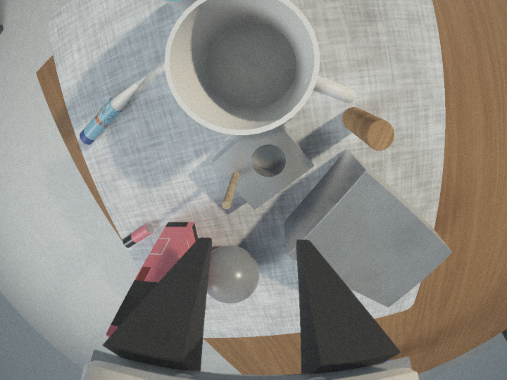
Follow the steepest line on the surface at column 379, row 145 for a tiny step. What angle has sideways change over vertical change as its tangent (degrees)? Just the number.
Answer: 90
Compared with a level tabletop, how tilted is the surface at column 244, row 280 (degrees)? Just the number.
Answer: 48
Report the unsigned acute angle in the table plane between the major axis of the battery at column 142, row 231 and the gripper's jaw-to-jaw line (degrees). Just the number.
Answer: 34
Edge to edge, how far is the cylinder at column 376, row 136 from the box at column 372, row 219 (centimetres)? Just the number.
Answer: 2
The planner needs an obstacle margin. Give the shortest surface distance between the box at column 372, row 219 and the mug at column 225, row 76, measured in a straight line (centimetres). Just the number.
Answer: 5
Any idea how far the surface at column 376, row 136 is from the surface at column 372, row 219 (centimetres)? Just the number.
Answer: 8
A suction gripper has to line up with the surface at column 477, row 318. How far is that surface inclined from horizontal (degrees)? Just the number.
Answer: 0
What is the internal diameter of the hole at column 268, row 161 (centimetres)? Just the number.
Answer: 3
